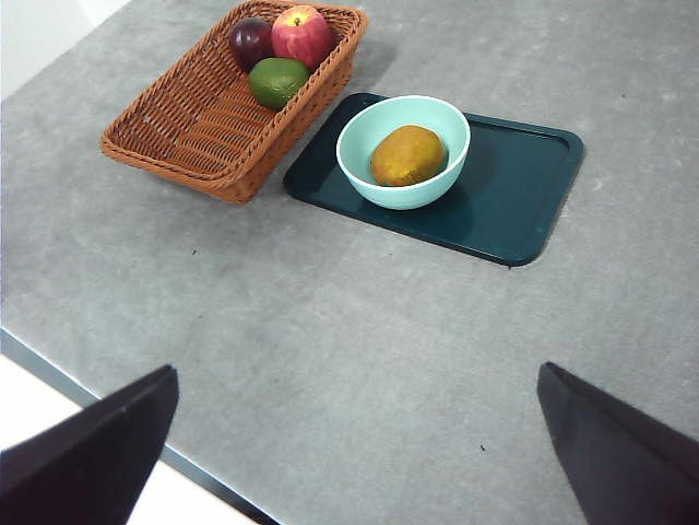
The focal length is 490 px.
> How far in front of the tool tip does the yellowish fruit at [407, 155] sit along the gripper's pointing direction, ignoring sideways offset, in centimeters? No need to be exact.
Estimated 34 cm.
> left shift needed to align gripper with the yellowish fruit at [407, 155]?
No.
